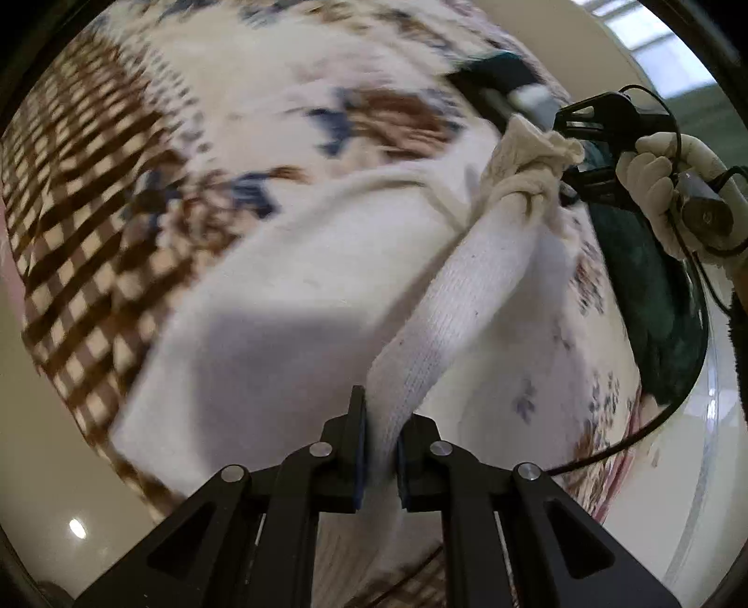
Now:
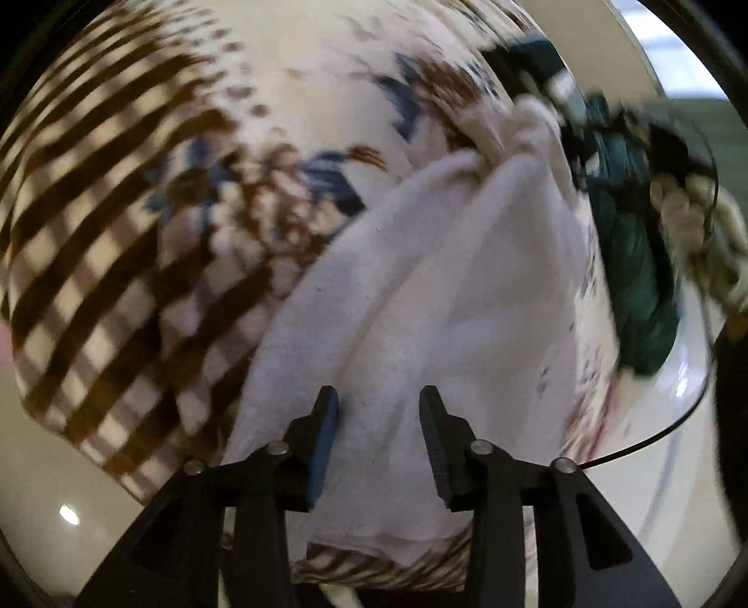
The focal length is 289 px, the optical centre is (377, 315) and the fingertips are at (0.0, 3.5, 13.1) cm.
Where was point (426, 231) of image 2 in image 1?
[339, 228]
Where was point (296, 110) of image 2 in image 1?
[232, 144]
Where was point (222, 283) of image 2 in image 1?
[160, 267]
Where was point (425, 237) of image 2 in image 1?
[338, 233]
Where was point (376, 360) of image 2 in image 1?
[281, 339]
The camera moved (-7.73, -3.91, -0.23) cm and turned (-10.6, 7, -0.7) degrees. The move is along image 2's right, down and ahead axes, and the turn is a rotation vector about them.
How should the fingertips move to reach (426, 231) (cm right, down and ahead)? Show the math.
Same point in image 1: (339, 228)
Lens distortion: small
With the camera's turn undone = (339, 228) rotated by (10.6, -7, 0.7) degrees = (299, 162)
Disparity in x = 299 − 426 = -127 px
Pixels from centre = 299 − 377 = -78 px
Depth = (focal length × move right − pixels from centre × move ahead) ÷ disparity = (289 × (-7.73) − (-78) × (-0.23)) ÷ (-127) = (-2233.97 − 17.94) ÷ (-127) = -2251.91 ÷ (-127) = 17.7 cm
Right of the camera ≈ 3.1 cm
Down from the camera ≈ -5.4 cm
From the fingertips = (right, down, depth) − fingertips = (3.1, -5.4, 17.7) − (0.0, 3.5, 13.1) = (3.1, -8.9, 4.6) cm
Between the fingers? no
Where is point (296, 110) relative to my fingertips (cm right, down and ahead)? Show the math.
Same point in image 1: (232, 144)
Lens distortion: too large to triangulate
Estimated depth ≈ 12.6 cm
Right of the camera ≈ -4.6 cm
Down from the camera ≈ -11.4 cm
From the fingertips = (right, down, depth) − fingertips = (-4.6, -11.4, 12.6) − (0.0, 3.5, 13.1) = (-4.6, -14.9, -0.5) cm
Between the fingers? no
